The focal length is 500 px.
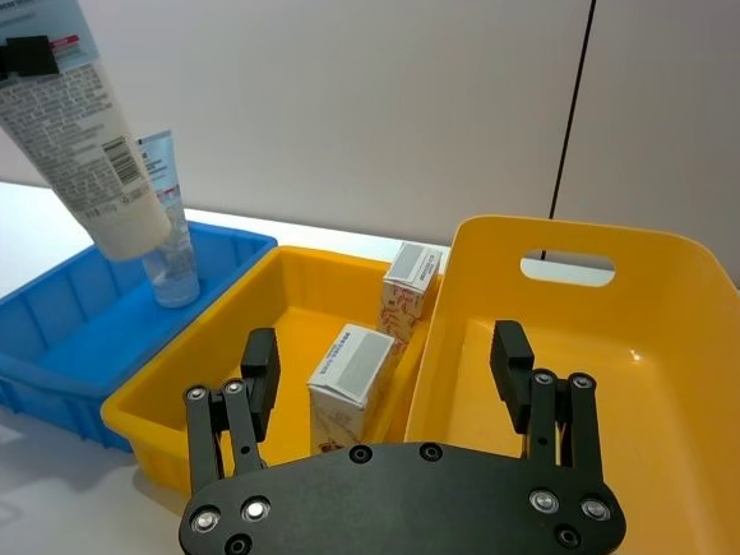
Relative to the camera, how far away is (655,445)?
37.7 cm

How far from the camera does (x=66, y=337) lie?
48.3 centimetres

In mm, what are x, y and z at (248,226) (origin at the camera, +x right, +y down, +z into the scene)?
(-170, -71, 702)

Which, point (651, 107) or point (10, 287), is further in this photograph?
point (10, 287)

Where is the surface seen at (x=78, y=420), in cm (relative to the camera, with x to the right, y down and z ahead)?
(-21.7, 10.7, 36.7)

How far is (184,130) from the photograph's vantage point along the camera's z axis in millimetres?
688

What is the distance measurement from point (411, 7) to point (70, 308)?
460 mm

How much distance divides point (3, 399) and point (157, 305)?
0.534 ft

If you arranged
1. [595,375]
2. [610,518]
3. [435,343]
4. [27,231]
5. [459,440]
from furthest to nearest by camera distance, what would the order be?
[27,231], [595,375], [459,440], [435,343], [610,518]

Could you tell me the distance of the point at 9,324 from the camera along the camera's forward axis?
42.5 centimetres

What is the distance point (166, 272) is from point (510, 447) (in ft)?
1.18

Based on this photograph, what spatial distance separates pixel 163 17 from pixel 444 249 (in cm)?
44.8

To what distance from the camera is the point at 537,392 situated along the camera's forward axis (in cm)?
15.2

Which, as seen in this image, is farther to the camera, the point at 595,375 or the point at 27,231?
the point at 27,231

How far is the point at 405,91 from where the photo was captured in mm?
572

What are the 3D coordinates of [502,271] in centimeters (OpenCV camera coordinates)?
(12.3, -0.6, 47.0)

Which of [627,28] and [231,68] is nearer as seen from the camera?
[627,28]

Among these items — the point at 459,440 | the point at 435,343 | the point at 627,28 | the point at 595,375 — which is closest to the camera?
the point at 435,343

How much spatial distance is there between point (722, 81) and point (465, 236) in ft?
0.96

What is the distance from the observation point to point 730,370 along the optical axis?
1.106 feet

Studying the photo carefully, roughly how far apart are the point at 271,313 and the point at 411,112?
282mm

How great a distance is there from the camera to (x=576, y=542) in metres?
0.10

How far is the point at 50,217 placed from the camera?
2.380 ft
